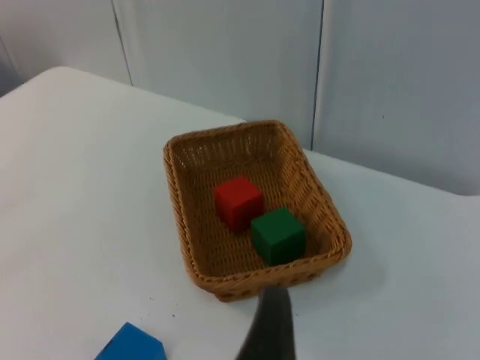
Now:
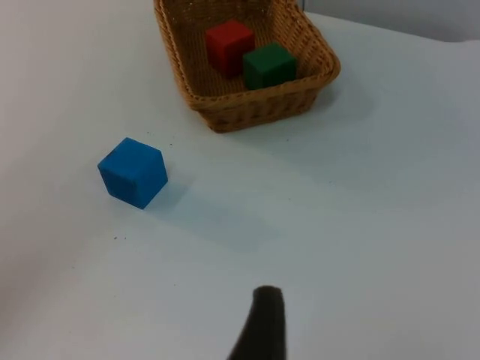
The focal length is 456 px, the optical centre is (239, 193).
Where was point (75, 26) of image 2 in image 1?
[84, 161]
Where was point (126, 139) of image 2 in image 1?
[126, 324]
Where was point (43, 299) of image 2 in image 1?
out of view
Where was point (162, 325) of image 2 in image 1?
out of view
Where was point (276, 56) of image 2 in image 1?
[285, 225]
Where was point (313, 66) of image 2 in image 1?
[322, 231]
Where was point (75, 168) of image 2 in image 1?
[71, 343]
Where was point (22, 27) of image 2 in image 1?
[30, 159]
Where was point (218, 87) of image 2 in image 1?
[225, 244]
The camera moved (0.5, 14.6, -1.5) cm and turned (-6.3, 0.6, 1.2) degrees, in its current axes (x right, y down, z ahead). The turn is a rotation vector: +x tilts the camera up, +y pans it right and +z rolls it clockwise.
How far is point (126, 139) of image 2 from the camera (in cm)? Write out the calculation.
In image 1: (126, 324)
Lens distortion: small
With the camera's turn undone = (126, 324) rotated by (6.3, -0.6, -1.2) degrees = (126, 274)
Disparity in y = 274 - 139 = 135 px
Pixels from centre = 274 - 193 = 81 px
Depth = (focal length * move down - pixels from centre * move ahead) / disparity = (456 * 14.6 - 81 * (-1.5)) / 135 = (6657.6 - (-121.5)) / 135 = 6779.1 / 135 = 50.2 cm
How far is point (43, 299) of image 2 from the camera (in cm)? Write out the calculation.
In image 1: out of view, so can't triangulate
Depth by eye ≈ 43.9 cm
